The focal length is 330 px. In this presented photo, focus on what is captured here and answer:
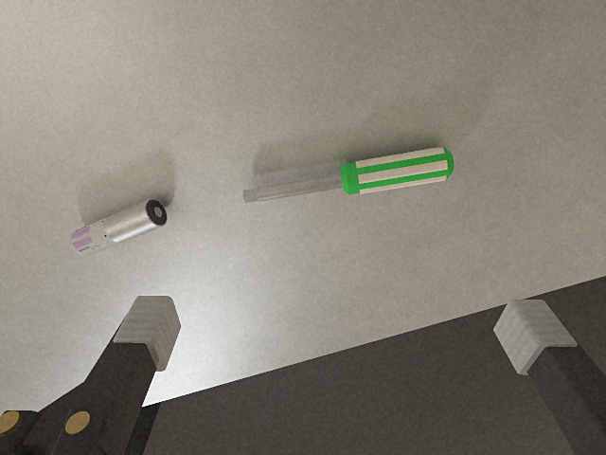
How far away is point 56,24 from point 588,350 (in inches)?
91.90

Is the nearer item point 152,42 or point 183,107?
point 152,42

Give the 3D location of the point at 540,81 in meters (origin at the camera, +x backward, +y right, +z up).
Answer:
(-0.186, 0.134, 0.082)

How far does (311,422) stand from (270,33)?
2.516 m

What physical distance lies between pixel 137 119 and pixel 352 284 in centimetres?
20.3

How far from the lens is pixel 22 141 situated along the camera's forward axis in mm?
212

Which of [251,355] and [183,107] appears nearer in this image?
[183,107]

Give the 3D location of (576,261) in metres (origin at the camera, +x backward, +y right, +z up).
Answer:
(-0.266, 0.220, -0.027)

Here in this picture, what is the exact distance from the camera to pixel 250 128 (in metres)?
0.204

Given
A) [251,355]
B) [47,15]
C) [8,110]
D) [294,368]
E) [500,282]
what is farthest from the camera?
[294,368]

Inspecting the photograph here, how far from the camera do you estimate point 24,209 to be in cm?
24.4

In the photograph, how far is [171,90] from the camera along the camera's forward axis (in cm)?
19.2

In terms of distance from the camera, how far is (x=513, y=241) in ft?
0.835

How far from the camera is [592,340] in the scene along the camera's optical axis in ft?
5.422

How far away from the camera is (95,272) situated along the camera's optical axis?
28.2cm

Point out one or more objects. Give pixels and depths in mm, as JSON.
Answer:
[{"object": "screwdriver", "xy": [367, 175], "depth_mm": 200}, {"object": "battery", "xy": [118, 227], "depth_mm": 227}]

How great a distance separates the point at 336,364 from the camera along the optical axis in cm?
181.5

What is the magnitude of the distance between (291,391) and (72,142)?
6.786ft
